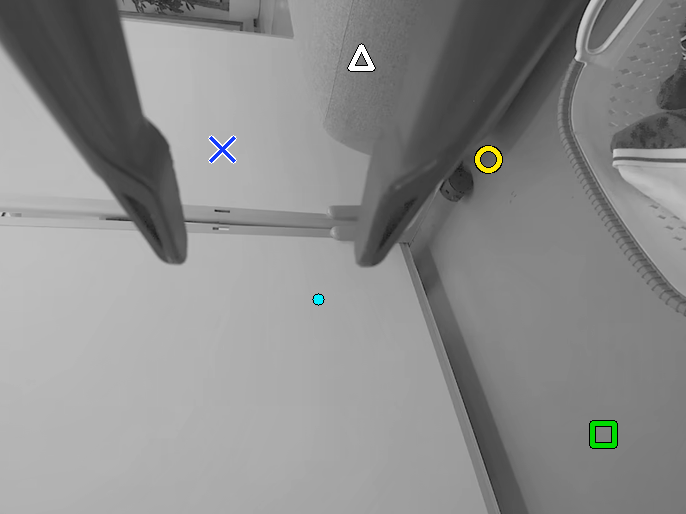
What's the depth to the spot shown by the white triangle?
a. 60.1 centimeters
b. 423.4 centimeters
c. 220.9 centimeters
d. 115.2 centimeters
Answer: a
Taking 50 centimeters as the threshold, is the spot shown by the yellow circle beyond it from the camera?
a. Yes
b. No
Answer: a
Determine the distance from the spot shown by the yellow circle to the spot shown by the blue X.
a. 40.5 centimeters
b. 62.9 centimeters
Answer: b
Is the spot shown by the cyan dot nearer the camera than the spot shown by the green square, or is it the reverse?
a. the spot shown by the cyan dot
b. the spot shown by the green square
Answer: b
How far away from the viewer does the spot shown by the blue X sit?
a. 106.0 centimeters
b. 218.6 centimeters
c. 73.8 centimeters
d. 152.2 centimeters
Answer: a
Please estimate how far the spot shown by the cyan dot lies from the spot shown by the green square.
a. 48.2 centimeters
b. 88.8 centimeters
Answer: a
